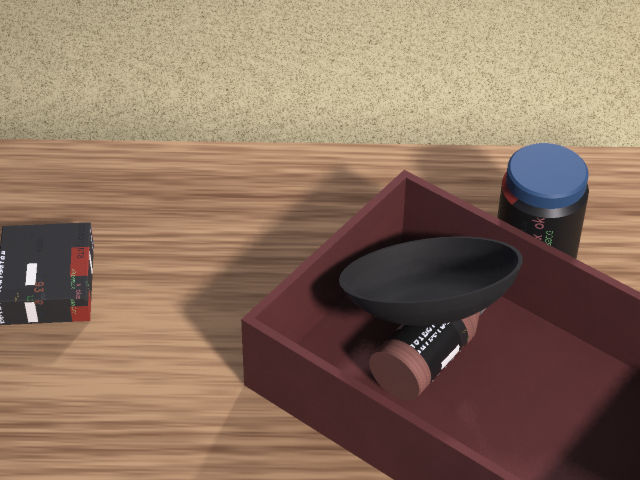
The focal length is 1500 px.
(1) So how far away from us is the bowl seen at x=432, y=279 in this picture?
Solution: approximately 113.8 cm
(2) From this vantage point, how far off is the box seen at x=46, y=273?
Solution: approximately 116.4 cm
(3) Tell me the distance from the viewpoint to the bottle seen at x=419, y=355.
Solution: approximately 108.7 cm
